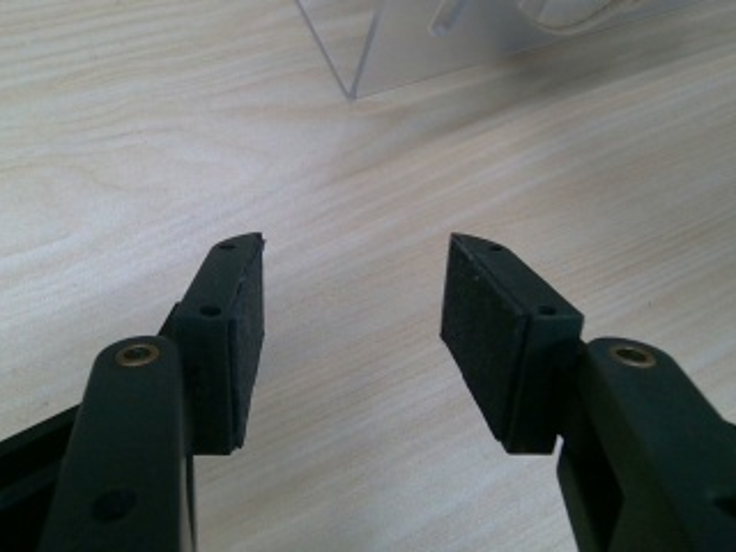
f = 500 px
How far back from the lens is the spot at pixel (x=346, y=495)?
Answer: About 0.147 meters.
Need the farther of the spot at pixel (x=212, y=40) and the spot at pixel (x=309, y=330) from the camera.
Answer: I'd go with the spot at pixel (x=212, y=40).
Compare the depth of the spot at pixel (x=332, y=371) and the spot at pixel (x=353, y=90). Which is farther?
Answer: I think the spot at pixel (x=353, y=90).
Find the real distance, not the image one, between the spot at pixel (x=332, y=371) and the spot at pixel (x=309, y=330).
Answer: 0.015 meters or so.
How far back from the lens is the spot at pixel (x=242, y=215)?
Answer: Looks like 0.166 meters.
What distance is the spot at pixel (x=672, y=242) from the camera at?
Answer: The depth is 0.207 meters.
